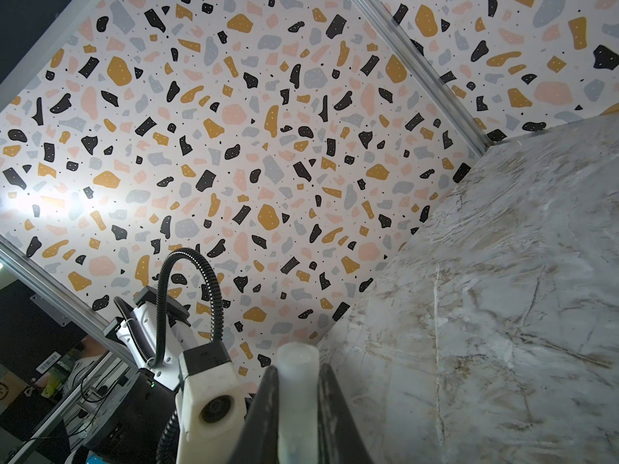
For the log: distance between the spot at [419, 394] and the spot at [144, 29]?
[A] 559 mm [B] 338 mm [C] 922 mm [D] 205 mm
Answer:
[C] 922 mm
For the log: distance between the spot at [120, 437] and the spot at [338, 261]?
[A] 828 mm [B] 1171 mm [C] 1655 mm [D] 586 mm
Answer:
[D] 586 mm
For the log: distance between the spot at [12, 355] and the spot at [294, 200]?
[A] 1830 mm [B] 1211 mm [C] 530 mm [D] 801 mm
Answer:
[D] 801 mm
